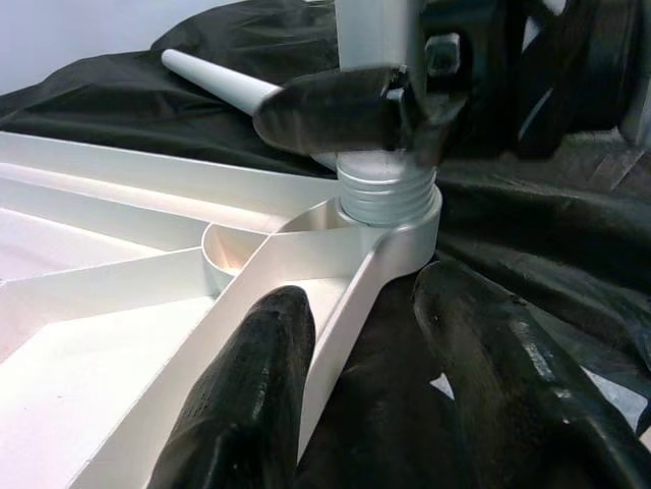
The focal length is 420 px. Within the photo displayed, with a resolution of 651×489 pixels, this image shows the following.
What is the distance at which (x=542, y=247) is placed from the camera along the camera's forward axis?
20.3 centimetres

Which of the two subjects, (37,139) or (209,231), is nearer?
(209,231)

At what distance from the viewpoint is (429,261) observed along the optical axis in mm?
214

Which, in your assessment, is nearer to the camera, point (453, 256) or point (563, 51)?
point (563, 51)

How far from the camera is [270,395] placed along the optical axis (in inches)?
2.46

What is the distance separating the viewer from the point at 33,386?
179mm

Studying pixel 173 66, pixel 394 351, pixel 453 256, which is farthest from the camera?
pixel 173 66

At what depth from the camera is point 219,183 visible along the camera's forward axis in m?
0.250

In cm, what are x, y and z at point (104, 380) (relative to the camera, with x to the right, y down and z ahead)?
(-9.8, 5.8, 17.6)

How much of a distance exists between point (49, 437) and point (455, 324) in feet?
0.549

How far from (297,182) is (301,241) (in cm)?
4.6

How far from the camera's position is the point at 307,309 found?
9.8 cm

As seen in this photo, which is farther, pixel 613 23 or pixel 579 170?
pixel 579 170

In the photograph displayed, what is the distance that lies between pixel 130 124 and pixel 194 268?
0.759 feet

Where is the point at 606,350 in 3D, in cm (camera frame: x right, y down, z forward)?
(11.3, 4.2, 16.1)

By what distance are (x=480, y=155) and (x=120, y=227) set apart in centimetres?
20.6

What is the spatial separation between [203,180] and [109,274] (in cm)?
8.6

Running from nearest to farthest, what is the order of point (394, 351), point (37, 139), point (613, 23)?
point (613, 23) < point (394, 351) < point (37, 139)

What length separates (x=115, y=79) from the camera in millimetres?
430

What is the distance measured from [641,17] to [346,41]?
91 mm

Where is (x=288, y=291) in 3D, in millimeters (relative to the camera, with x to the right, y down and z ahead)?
(-9, 11, 97)

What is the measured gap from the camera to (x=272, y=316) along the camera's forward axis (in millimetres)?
80

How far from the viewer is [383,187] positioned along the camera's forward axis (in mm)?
173
